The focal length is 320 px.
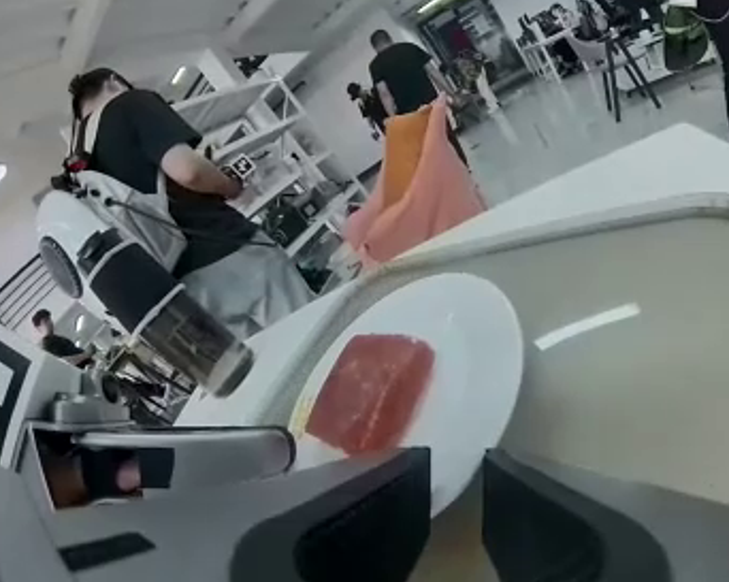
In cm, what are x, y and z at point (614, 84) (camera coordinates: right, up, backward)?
(170.5, 155.8, -162.6)

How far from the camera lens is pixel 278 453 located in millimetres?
163

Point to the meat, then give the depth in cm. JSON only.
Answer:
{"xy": [371, 391], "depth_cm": 14.7}

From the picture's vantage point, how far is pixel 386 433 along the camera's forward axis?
0.141m

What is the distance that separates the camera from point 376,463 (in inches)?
3.47

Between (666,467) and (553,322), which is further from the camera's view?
(553,322)

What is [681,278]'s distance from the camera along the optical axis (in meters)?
0.100

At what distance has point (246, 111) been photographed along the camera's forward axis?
3076 millimetres

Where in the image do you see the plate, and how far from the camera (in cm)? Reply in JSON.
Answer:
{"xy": [472, 337], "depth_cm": 14.0}

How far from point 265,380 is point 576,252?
1.126ft

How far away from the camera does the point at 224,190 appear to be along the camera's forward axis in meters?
0.976

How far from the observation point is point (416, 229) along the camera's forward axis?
4.287 feet

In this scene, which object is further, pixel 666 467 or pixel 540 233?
pixel 540 233

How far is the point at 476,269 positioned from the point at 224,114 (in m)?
3.206

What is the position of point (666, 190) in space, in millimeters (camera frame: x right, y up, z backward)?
(184, 66, -140)

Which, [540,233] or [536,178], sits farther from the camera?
[536,178]

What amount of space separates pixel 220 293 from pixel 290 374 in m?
0.786

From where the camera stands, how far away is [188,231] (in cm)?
91.2

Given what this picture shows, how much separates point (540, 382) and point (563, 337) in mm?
26
